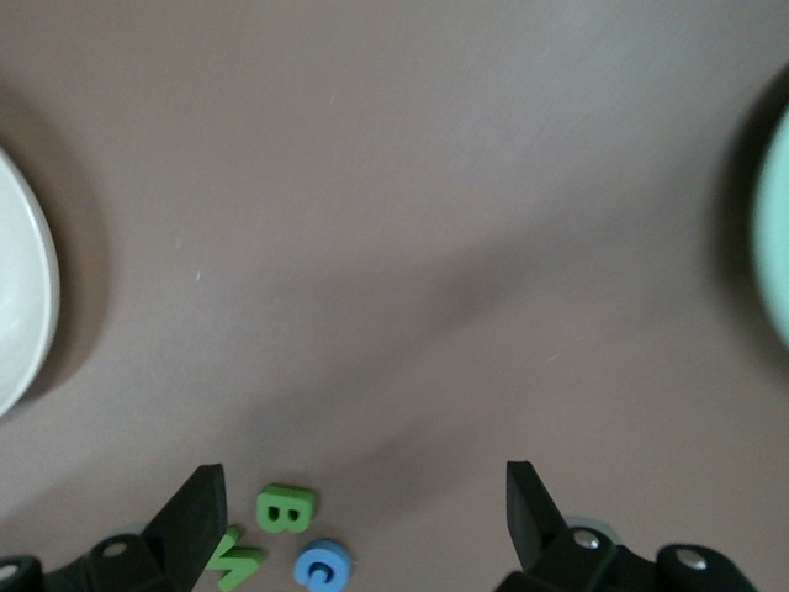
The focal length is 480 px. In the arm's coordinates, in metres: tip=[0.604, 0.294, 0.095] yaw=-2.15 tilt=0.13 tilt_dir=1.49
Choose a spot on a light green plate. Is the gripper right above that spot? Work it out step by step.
Light green plate: pixel (771, 206)
Where the gripper would land: (395, 378)
Gap right in the image ≈ 0.167 m
Gap up in the image ≈ 0.089 m
Image right, in the arm's axes = (cos(yaw), sin(yaw)) = (cos(-2.15), sin(-2.15)) = (-0.547, -0.837)
Image up, in the arm's axes = (-sin(yaw), cos(yaw)) = (0.837, -0.547)
Move = gap right × image right + gap up × image up = 0.167 × (-0.547, -0.837) + 0.089 × (0.837, -0.547) = (-0.017, -0.188) m
Goal = tip + move = (0.604, 0.294) + (-0.017, -0.188) = (0.587, 0.106) m
Length of the move = √((-0.017)² + (-0.188)²) = 0.189 m
Lined up (within 0.02 m)? 0.189 ≥ 0.02, so no
